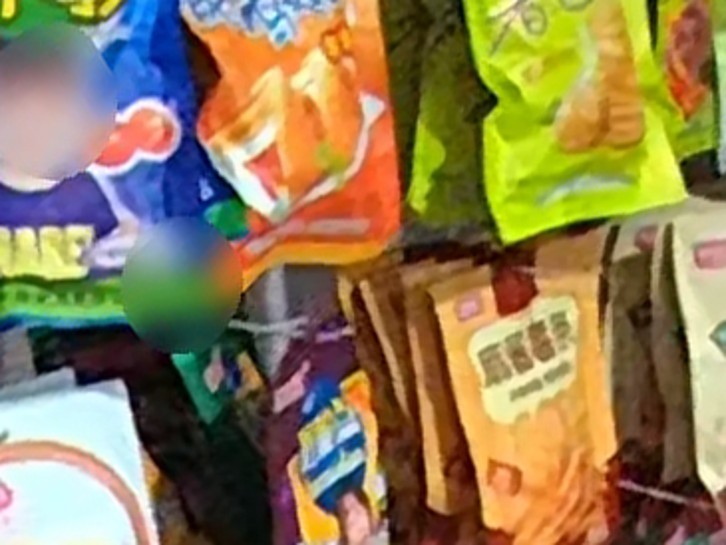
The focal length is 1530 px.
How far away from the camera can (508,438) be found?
0.977 m

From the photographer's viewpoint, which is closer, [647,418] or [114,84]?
[114,84]

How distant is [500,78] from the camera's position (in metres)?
0.897

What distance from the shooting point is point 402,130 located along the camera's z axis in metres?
0.954

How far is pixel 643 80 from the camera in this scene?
98.3 centimetres

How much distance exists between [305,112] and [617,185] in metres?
0.211

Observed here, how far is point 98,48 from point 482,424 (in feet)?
1.243

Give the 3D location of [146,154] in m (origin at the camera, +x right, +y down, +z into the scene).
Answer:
(-0.099, -0.054, 0.713)

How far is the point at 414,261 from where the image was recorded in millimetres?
1009

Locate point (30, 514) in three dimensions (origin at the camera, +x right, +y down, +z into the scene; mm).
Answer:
(-157, 115, 747)

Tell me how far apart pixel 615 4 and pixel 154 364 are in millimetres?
364

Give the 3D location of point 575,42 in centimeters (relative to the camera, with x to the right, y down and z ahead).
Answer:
(13.0, -14.0, 92.7)

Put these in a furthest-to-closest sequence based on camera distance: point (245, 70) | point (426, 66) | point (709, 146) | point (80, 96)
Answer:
1. point (709, 146)
2. point (426, 66)
3. point (245, 70)
4. point (80, 96)

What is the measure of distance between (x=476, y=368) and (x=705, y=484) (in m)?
0.231

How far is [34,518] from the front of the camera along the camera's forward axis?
0.747 meters

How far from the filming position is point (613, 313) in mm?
1155

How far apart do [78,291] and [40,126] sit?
0.254 feet

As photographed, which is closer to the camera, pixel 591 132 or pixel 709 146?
pixel 591 132

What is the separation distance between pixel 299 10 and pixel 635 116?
0.250 meters

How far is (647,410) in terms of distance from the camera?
45.23 inches

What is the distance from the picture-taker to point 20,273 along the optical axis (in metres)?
0.714

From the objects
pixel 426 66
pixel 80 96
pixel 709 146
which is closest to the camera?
pixel 80 96
